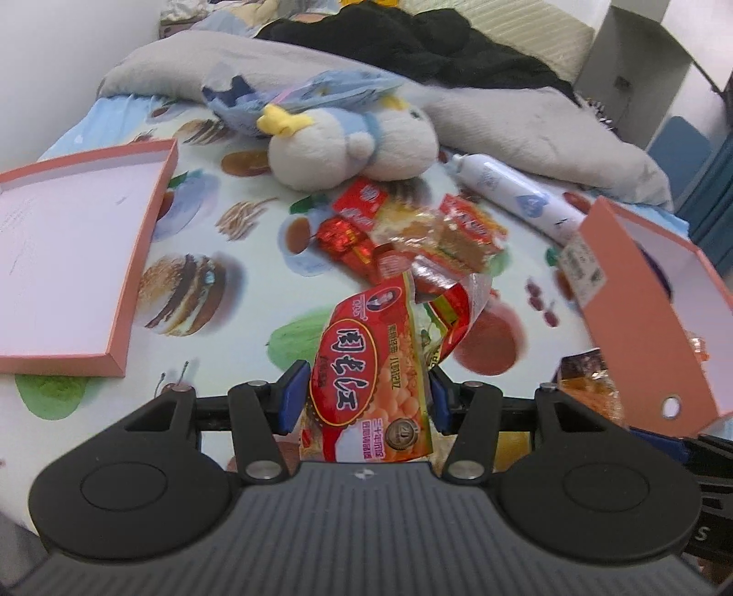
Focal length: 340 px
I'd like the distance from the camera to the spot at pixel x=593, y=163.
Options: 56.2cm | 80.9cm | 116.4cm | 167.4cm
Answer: 56.2cm
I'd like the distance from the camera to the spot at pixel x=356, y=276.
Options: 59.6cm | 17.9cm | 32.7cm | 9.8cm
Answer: 32.7cm
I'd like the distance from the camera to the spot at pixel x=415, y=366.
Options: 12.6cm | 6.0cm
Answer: 12.6cm
